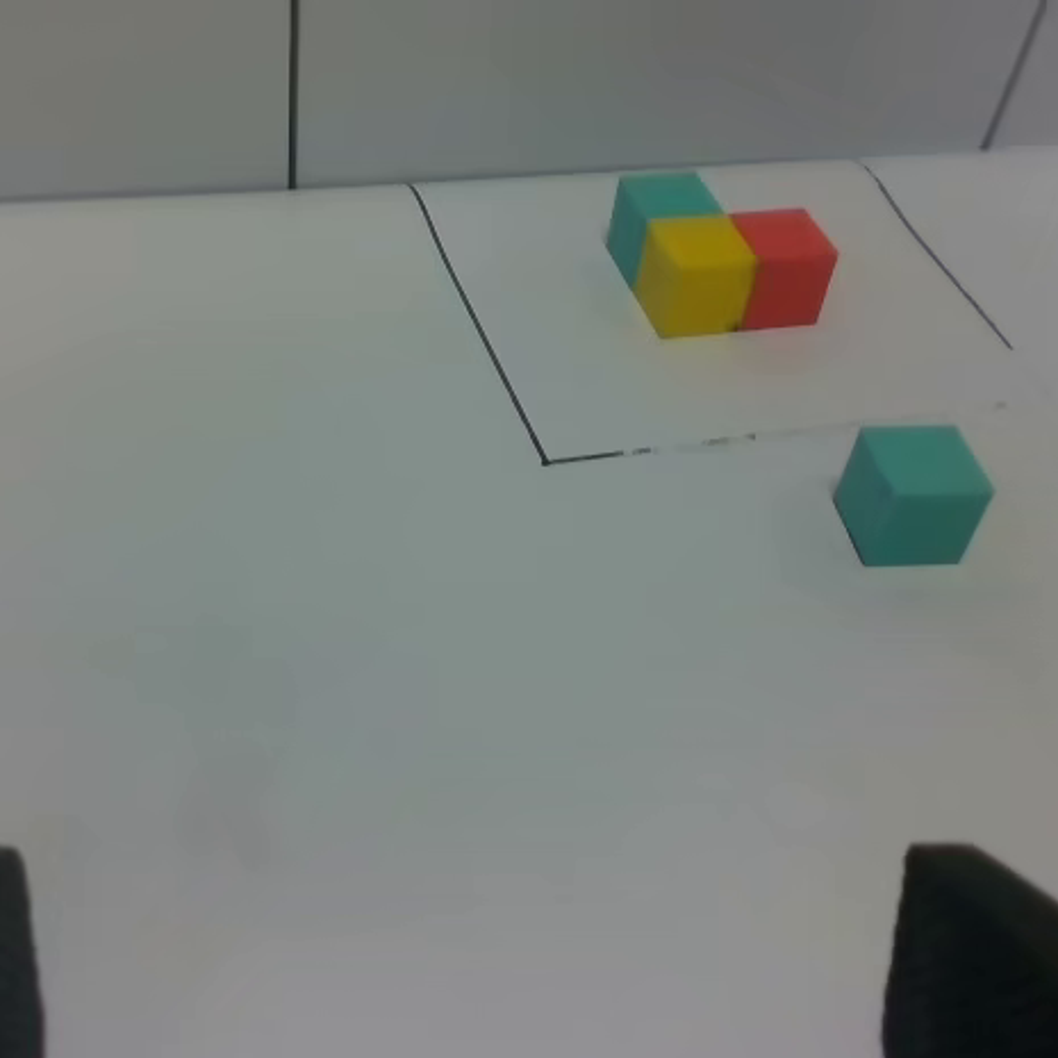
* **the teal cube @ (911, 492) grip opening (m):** 0.06
